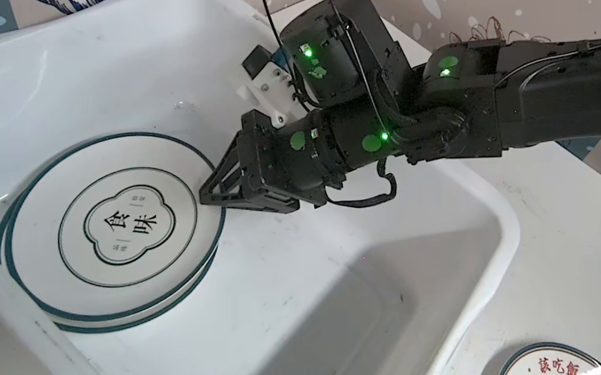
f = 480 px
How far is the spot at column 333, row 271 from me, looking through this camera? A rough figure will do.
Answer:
20 inches.
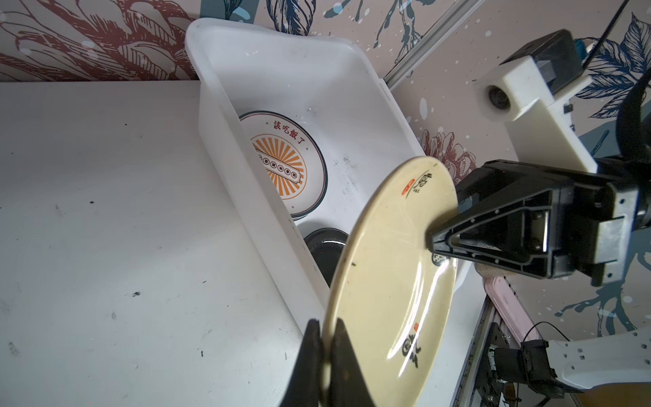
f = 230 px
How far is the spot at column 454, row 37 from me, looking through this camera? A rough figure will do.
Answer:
26 inches.
